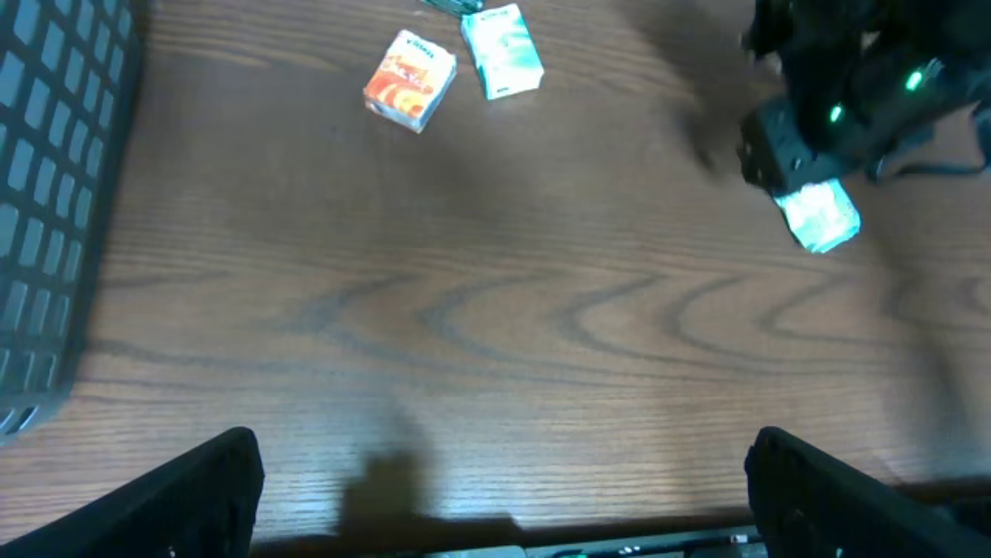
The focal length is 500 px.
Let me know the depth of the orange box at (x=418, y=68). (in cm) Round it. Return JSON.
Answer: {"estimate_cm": 42}
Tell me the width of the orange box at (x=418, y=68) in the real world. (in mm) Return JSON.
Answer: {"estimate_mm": 55}
